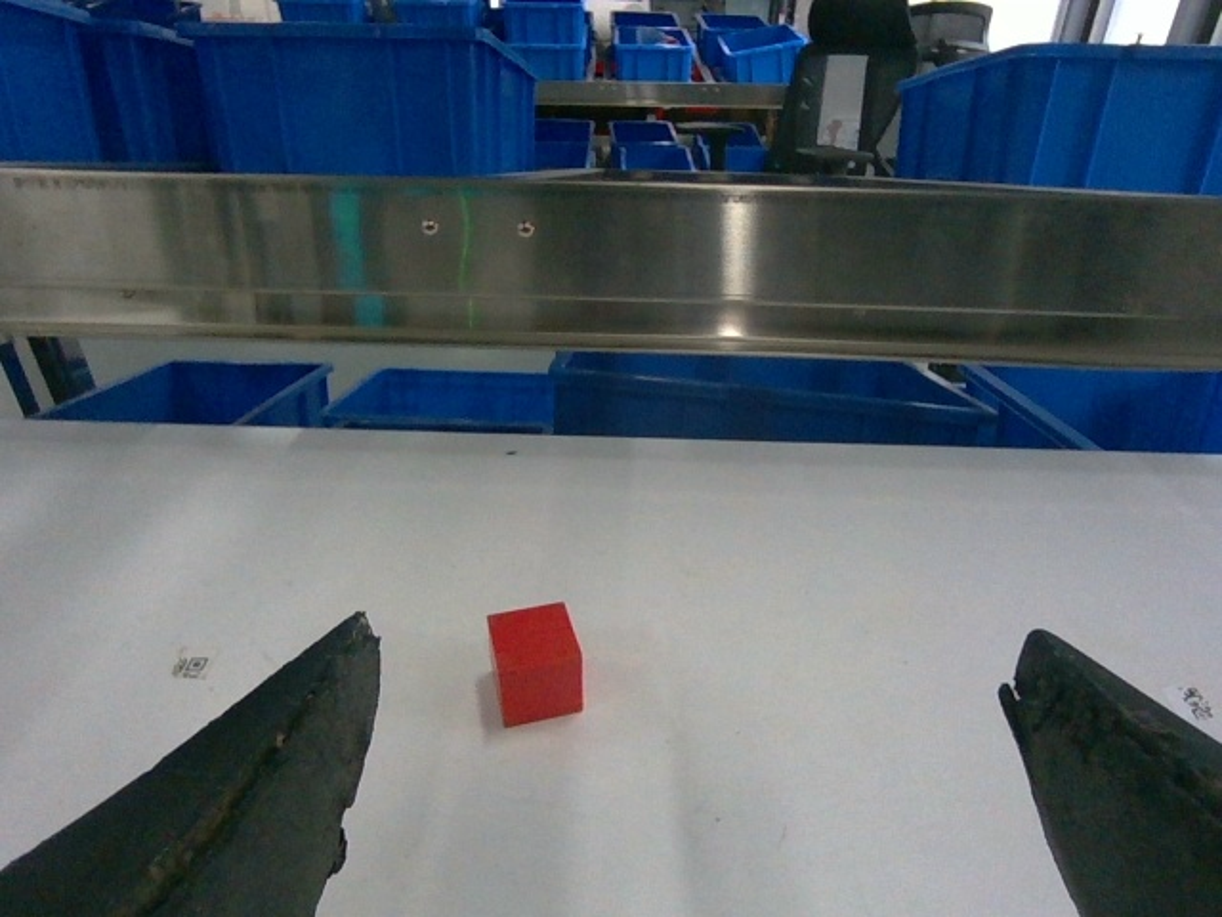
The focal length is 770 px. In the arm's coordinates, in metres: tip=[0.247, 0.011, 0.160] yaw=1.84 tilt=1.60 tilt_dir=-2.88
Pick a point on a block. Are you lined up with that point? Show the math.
Block: at (537, 661)
Going straight down, the gripper lands: below the image
Offset right in the image ≈ -0.046 m
Offset up in the image ≈ 0.163 m
Image right, in the arm's axes = (cos(yaw), sin(yaw)) = (cos(1.84), sin(1.84)) = (-0.266, 0.964)
Image up, in the arm's axes = (-sin(yaw), cos(yaw)) = (-0.964, -0.266)
Move = offset right × image right + offset up × image up = -0.046 × (-0.266, 0.964) + 0.163 × (-0.964, -0.266) = (-0.145, -0.088) m
Target = tip + move = (0.247, 0.011) + (-0.145, -0.088) = (0.102, -0.077) m
Length of the move = √((-0.145)² + (-0.088)²) = 0.170 m
Lined up (within 0.02 m)? 0.170 ≥ 0.02, so no
